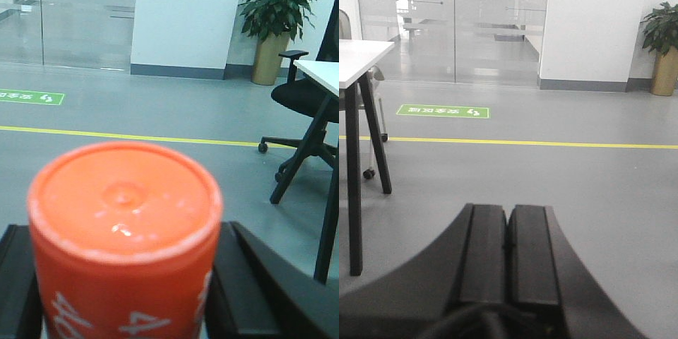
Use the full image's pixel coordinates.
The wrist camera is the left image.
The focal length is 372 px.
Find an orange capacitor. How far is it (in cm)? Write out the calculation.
Position in the image: (124, 234)
Opposite edges: (32, 240), (217, 240)
Size in the image = 217 − 32 = 185 px
True size ≈ 3.9 cm
Distance from the camera = focal length × true size ÷ size in the image = 372 × 3.9 ÷ 185 = 7.8 cm
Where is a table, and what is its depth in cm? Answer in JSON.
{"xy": [328, 90], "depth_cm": 140.9}
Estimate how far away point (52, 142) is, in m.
2.397
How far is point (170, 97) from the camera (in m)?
3.350
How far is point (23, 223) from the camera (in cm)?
167.5
